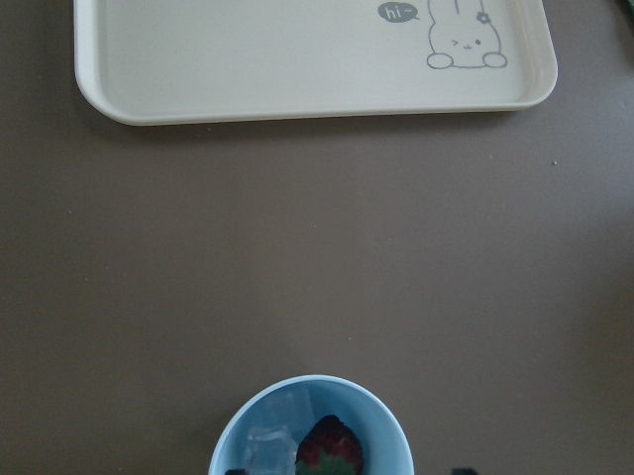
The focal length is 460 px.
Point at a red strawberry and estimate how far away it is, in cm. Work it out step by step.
Pixel: (331, 450)
Edges: (299, 444), (360, 444)
Size in the image = 360 - 299 = 61 px
Real size ≈ 3.2 cm
Distance = focal length · real size / size in the image = 460 · 3.2 / 61 = 24.1 cm
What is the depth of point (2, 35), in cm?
26.8
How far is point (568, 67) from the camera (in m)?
0.331
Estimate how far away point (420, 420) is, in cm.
26.2
